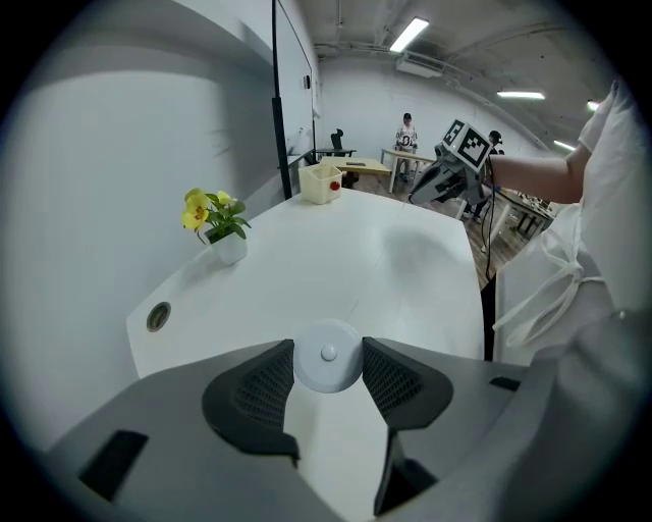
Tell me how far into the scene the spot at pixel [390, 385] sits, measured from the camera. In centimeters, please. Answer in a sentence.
The picture puts the spot at pixel [390, 385] at a depth of 6.1 cm.
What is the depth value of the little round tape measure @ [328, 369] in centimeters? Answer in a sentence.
From the viewpoint of this photo, the little round tape measure @ [328, 369] is 8.5 cm away.
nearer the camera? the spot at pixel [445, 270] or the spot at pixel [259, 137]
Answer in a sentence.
In this photo, of the spot at pixel [445, 270] and the spot at pixel [259, 137], the one closer to the camera is the spot at pixel [445, 270].
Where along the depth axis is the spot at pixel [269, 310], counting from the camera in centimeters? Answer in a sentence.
The range from the camera to the spot at pixel [269, 310] is 22.7 cm.
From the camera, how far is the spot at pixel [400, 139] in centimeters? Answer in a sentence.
Looking through the camera, the spot at pixel [400, 139] is about 327.8 cm away.
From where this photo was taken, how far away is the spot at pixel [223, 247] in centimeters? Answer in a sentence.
The z-distance from the camera to the spot at pixel [223, 247] is 26.2 cm.
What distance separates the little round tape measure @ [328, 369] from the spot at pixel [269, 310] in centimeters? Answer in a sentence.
The distance of the little round tape measure @ [328, 369] from the spot at pixel [269, 310] is about 16.9 cm.
